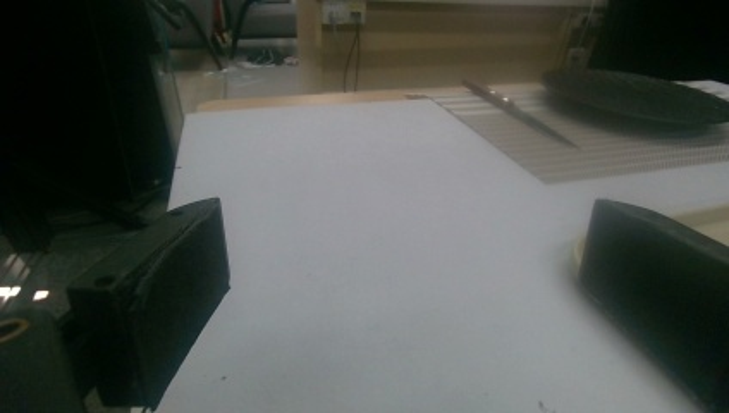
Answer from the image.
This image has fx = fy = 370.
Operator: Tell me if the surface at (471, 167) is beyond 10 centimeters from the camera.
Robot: Yes
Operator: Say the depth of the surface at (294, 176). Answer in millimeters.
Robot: 288 millimeters
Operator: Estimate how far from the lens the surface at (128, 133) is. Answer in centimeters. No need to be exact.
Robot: 121 centimeters
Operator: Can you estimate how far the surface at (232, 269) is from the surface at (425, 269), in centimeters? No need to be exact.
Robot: 11 centimeters
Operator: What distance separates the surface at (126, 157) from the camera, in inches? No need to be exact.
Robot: 48 inches
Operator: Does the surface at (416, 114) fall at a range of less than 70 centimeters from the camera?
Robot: Yes
